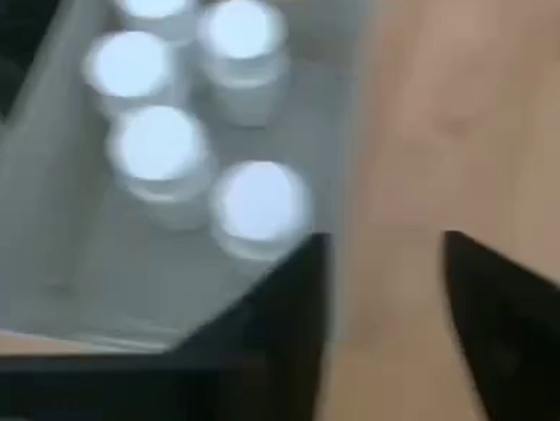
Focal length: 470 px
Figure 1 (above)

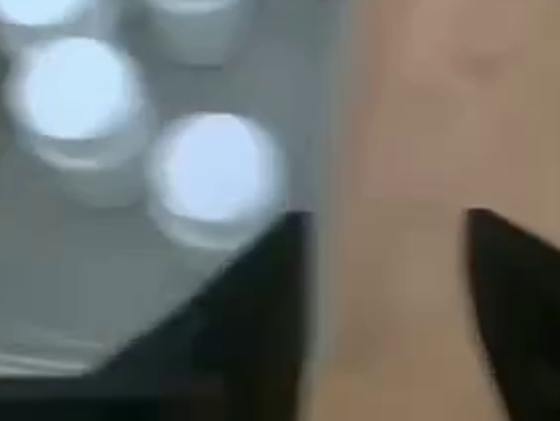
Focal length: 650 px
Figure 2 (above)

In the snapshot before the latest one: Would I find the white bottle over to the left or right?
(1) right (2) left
(2)
